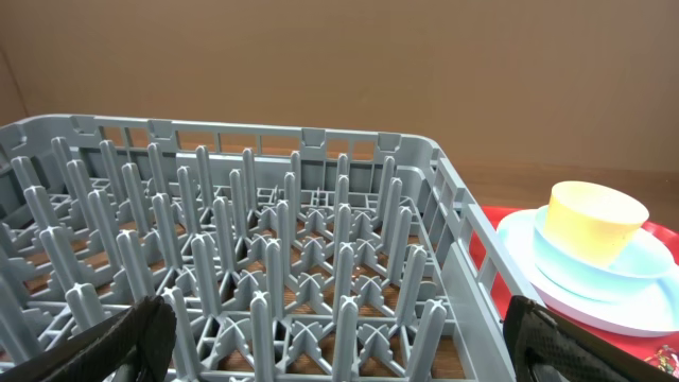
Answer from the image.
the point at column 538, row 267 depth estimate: 36 centimetres
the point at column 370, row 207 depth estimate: 45 centimetres
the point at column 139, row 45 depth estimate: 55 centimetres
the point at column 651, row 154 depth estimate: 62 centimetres
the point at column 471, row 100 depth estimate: 58 centimetres
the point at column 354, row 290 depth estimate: 30 centimetres
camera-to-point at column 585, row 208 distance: 31 centimetres
